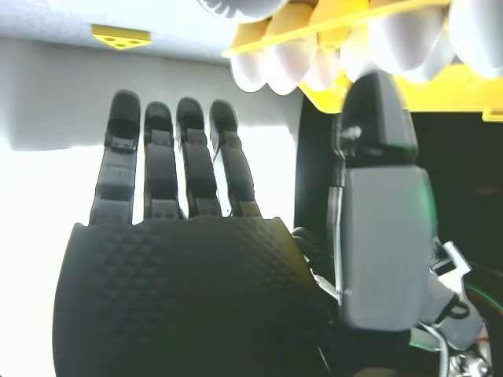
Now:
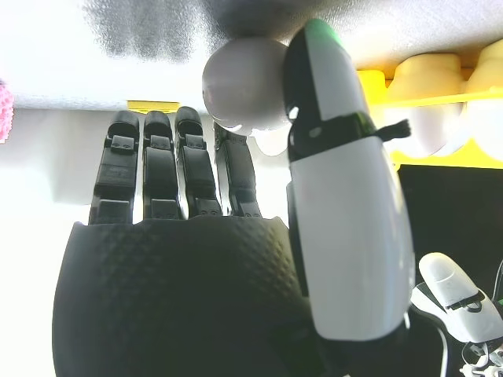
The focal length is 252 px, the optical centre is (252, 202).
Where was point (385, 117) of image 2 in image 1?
[366, 33]
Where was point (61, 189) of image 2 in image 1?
[19, 137]
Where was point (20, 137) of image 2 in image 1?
out of view
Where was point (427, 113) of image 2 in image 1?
[409, 22]
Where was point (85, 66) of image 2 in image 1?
out of view
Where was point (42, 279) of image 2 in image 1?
[1, 232]
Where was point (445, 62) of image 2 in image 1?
out of view
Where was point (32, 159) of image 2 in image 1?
out of view
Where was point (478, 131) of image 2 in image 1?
[457, 40]
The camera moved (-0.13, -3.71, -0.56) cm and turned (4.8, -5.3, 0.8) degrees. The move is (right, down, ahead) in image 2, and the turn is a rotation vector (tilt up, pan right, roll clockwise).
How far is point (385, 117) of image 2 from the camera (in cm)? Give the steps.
Match in image 1: (366, 33)
Lens distortion: too large to triangulate
Depth by eye ≈ 14.8 cm
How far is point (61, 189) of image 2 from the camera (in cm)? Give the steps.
Match in image 1: (19, 137)
Lens distortion: too large to triangulate
Depth by eye ≈ 32.8 cm
